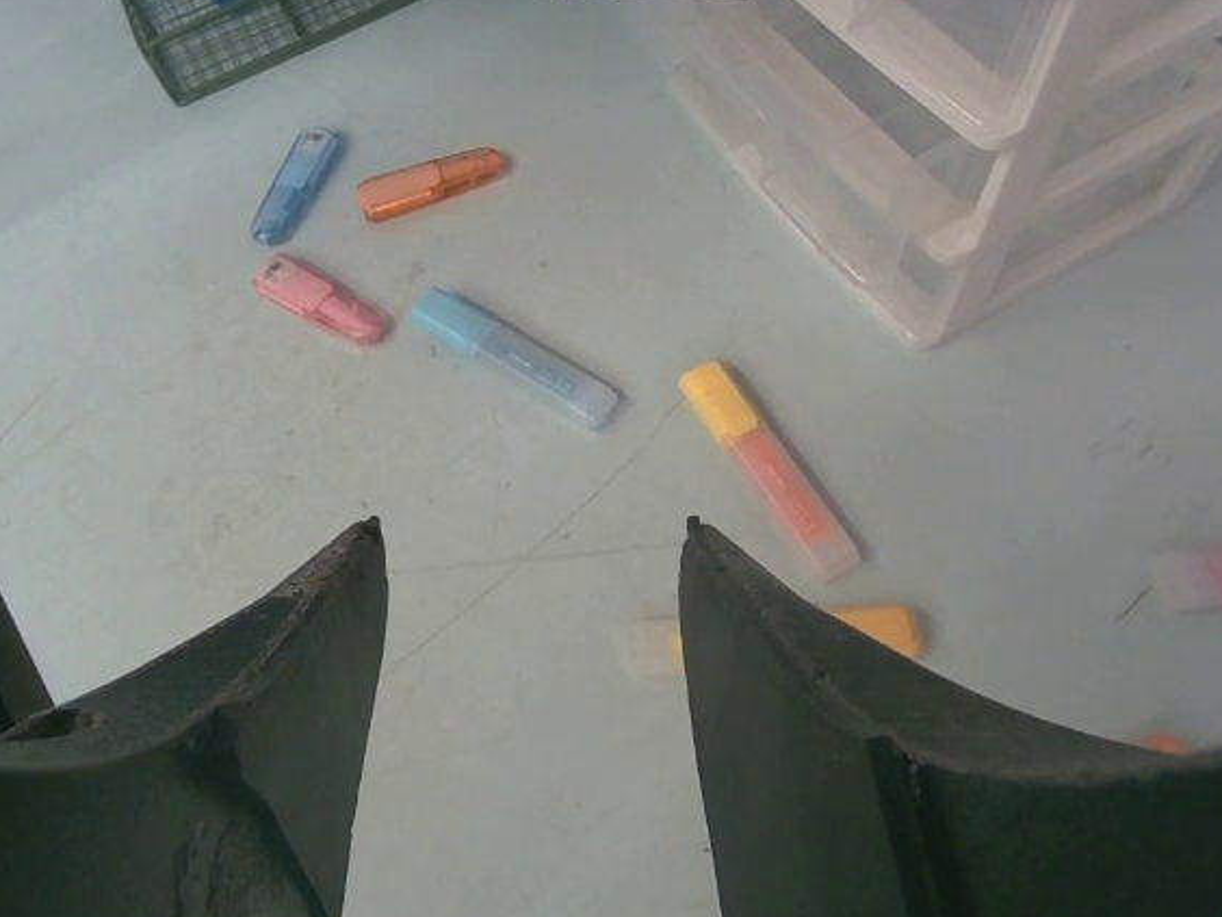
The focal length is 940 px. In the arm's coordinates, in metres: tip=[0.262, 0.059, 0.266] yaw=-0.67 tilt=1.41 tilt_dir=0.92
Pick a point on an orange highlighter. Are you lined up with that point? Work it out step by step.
Orange highlighter: pixel (707, 384)
Going straight down, the gripper lands at: (622, 794)
Error right in the picture ≈ 0.049 m
Error up in the picture ≈ 0.177 m
Picture right, in the arm's axes = (cos(yaw), sin(yaw)) = (cos(-0.67), sin(-0.67)) = (0.784, -0.621)
Picture up, in the arm's axes = (-sin(yaw), cos(yaw)) = (0.621, 0.784)
Move = error right × picture right + error up × picture up = 0.049 × (0.784, -0.621) + 0.177 × (0.621, 0.784) = (0.148, 0.108) m
Target = tip + move = (0.262, 0.059) + (0.148, 0.108) = (0.410, 0.167) m
Distance to move = √(0.148² + 0.108²) = 0.183 m
Lined up (within 0.02 m)? 0.183 ≥ 0.02, so no
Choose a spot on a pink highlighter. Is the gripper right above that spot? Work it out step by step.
Pink highlighter: pixel (287, 280)
Going straight down, the gripper lands at: (622, 794)
Error right in the picture ≈ -0.169 m
Error up in the picture ≈ 0.267 m
Picture right, in the arm's axes = (cos(yaw), sin(yaw)) = (cos(-0.67), sin(-0.67)) = (0.784, -0.621)
Picture up, in the arm's axes = (-sin(yaw), cos(yaw)) = (0.621, 0.784)
Move = error right × picture right + error up × picture up = -0.169 × (0.784, -0.621) + 0.267 × (0.621, 0.784) = (0.033, 0.314) m
Target = tip + move = (0.262, 0.059) + (0.033, 0.314) = (0.295, 0.373) m
Distance to move = √(0.033² + 0.314²) = 0.316 m
Lined up (within 0.02 m)? 0.316 ≥ 0.02, so no
